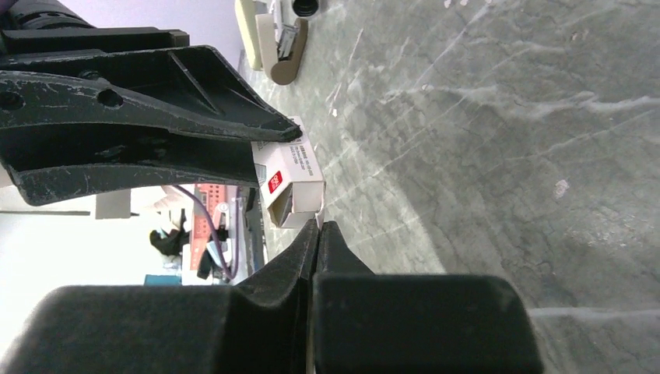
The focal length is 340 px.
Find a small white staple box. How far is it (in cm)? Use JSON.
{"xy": [289, 174], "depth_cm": 14.2}
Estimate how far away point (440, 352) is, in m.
0.029
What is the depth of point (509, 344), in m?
0.029
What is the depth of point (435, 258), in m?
0.145
